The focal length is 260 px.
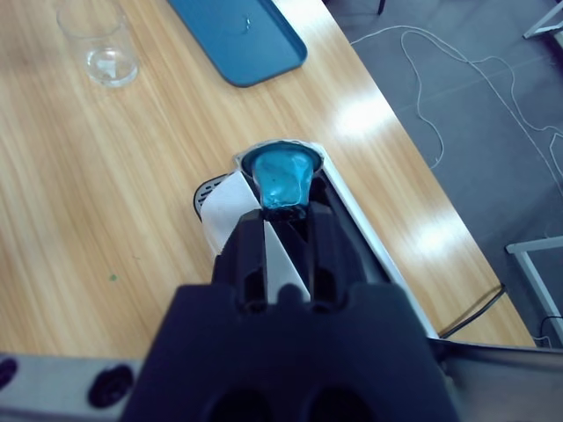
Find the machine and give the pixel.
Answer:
[352,229]

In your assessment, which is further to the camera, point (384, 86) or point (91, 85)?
point (384, 86)

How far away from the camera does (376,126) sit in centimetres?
47.8

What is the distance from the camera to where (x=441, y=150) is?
1.617 metres

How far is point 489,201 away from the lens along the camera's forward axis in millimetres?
1615

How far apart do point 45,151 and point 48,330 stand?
0.212m

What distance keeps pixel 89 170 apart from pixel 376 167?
424mm

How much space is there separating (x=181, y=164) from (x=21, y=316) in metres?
0.244

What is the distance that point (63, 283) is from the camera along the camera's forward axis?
11.32 inches

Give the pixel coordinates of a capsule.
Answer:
[279,178]

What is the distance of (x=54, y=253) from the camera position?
11.51 inches

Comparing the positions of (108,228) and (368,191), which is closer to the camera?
(108,228)

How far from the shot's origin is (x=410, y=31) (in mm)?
1828

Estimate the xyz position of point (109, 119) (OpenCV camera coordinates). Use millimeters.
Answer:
(-240, -140, 347)

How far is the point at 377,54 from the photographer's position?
1679 mm

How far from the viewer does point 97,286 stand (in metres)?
0.296

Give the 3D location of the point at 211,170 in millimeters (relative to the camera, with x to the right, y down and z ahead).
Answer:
(-109, -74, 369)

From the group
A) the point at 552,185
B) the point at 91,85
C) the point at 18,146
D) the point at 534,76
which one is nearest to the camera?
the point at 18,146

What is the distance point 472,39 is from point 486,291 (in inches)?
99.36
